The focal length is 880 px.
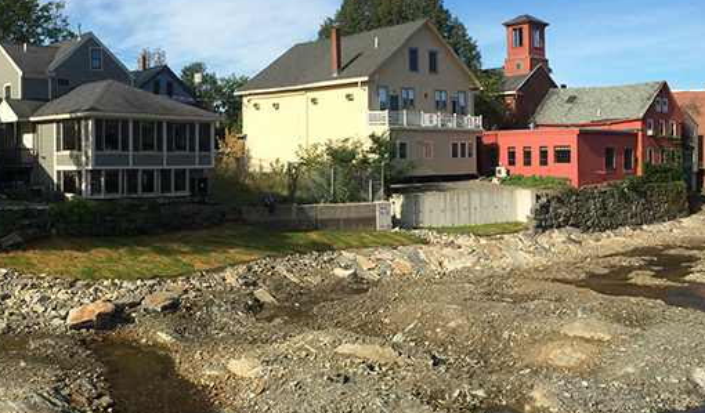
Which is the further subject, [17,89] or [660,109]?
[660,109]

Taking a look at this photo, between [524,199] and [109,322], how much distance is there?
31850 millimetres

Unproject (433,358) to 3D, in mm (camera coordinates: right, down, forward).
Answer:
(2086, 3990, 23164)

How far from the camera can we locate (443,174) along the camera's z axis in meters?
58.0

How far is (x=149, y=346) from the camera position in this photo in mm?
25998

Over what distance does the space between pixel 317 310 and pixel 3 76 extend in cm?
2574

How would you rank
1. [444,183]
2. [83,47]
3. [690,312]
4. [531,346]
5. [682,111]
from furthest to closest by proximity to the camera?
[682,111] → [444,183] → [83,47] → [690,312] → [531,346]

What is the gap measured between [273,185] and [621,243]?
71.6ft

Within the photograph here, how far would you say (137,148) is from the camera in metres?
40.8

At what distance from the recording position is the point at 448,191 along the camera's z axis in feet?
169

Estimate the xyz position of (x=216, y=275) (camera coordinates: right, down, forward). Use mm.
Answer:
(-5441, 2753, 34555)

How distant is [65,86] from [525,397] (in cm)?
3474

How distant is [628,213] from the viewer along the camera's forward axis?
5968 centimetres

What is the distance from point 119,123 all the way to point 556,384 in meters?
25.8

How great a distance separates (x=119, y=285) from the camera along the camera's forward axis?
3164cm

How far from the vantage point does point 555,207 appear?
54.4m

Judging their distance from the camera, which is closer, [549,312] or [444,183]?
[549,312]

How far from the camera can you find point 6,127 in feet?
147

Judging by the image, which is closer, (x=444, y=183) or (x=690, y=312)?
(x=690, y=312)

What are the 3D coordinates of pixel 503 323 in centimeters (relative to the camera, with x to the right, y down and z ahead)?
(445, 352, 2663)

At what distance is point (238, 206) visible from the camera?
1671 inches

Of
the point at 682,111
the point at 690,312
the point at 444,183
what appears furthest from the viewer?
the point at 682,111

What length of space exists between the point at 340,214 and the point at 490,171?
20.3 m
